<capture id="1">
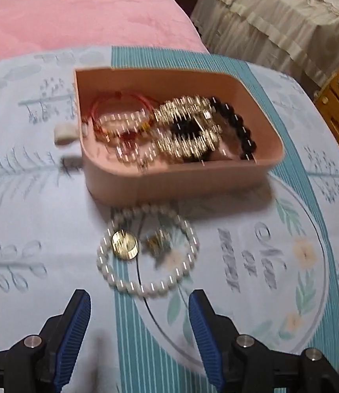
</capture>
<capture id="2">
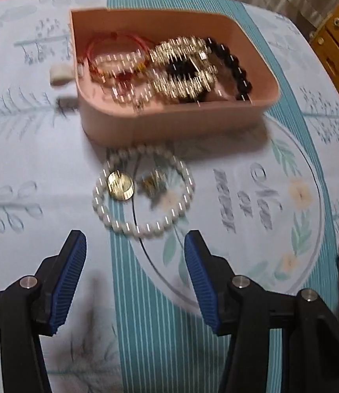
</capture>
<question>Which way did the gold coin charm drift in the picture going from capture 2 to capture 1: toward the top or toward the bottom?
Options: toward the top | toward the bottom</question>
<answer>toward the bottom</answer>
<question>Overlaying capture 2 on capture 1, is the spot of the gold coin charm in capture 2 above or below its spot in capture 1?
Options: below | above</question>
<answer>above</answer>
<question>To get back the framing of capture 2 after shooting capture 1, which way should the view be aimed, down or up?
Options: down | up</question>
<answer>down</answer>
